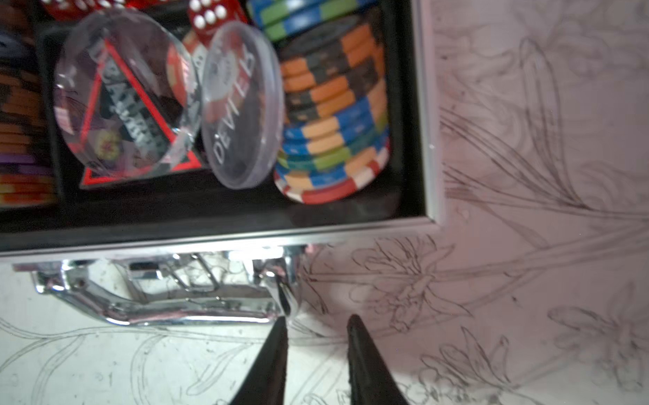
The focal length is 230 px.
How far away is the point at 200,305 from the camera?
0.117 metres

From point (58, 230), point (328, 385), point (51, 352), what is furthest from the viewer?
point (51, 352)

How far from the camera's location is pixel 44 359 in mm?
134

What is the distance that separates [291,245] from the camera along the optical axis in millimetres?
73

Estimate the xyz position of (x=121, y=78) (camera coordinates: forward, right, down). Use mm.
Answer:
(92, -83, -47)

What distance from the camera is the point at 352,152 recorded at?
2.64 inches

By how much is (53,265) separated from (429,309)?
0.517 ft

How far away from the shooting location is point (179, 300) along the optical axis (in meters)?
0.118

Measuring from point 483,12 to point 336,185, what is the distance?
8.9 centimetres

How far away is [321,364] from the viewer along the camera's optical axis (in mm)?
111

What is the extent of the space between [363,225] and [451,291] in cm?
6.0

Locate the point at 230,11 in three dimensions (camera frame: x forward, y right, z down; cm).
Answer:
(8.0, -3.3, -6.3)

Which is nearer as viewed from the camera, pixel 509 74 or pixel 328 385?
pixel 509 74

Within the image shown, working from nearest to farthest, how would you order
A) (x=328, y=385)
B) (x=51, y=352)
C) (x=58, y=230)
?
(x=58, y=230), (x=328, y=385), (x=51, y=352)

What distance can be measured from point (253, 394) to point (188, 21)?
5.04 inches

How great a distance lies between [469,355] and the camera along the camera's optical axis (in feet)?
0.335

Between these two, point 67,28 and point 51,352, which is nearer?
point 67,28

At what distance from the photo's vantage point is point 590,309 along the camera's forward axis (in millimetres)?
95

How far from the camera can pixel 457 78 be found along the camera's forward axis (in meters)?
0.094

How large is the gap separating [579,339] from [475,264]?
0.046 metres

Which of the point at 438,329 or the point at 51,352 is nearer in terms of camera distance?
the point at 438,329

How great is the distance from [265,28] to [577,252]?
0.440 feet

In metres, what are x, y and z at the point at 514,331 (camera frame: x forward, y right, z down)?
(0.099, 0.077, 0.049)
